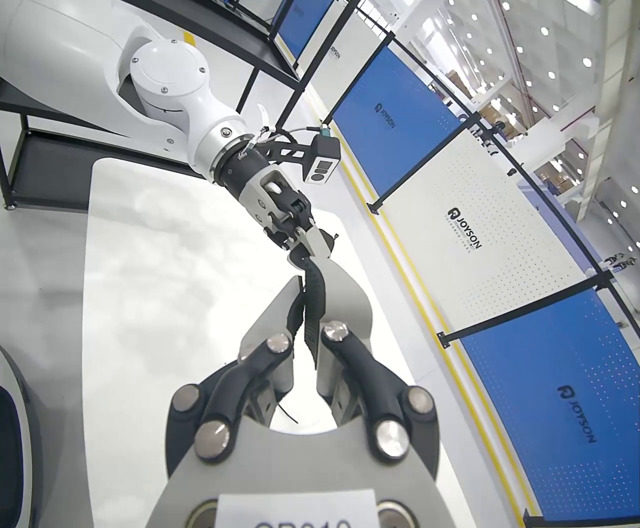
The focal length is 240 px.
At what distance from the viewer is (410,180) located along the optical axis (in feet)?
4.559

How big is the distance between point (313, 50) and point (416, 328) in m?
2.065

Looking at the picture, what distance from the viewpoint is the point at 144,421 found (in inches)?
9.79

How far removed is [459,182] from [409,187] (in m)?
0.254

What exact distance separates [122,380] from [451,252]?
53.33 inches

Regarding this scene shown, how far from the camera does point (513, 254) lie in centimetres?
108.9

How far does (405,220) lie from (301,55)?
1.383 m

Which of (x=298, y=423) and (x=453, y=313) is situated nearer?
(x=298, y=423)

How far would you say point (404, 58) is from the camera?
4.637 feet

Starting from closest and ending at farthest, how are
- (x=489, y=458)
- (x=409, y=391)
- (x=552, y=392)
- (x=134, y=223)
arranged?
(x=409, y=391) < (x=134, y=223) < (x=552, y=392) < (x=489, y=458)

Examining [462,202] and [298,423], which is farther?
[462,202]

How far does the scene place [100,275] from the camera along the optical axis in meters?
0.288

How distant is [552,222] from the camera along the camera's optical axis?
1.035 metres

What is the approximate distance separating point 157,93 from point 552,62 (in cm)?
425.6

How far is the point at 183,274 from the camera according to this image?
0.353 meters

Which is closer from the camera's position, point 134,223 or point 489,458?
point 134,223

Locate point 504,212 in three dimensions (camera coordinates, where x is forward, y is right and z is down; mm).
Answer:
(1110, 865, -178)

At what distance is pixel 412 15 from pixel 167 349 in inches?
149.94

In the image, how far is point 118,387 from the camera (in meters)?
0.249

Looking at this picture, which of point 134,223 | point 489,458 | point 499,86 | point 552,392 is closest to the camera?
point 134,223

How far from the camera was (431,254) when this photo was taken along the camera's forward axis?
1.319 metres

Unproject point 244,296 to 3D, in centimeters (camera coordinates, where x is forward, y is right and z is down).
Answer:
(39.9, -11.7, 7.3)

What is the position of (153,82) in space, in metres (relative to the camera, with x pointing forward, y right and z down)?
(0.225, -0.155, -0.159)
